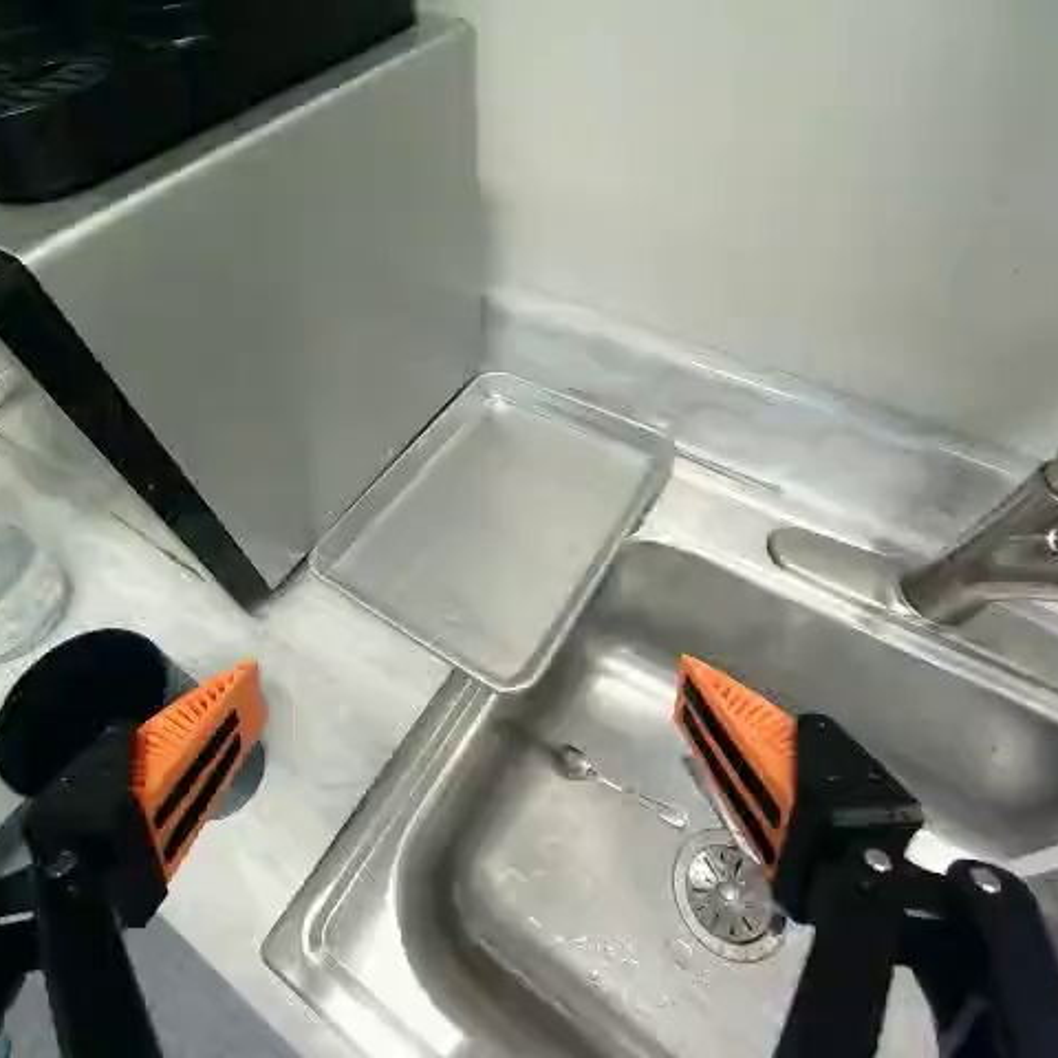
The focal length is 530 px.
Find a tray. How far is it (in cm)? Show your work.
Position in the image: (486, 534)
Edge pixels: (406, 450), (600, 576)
Apparent span = √((600 − 406)² + (576 − 450)²) = 231 px
Actual span ≈ 23.5 cm
Depth = focal length × actual span / apparent span = 530 × 23.5 / 231 = 53.9 cm
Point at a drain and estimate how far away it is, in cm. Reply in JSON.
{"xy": [732, 915], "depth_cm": 51.9}
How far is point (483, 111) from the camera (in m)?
0.46
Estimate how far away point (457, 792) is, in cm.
44.1
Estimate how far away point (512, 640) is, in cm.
44.8
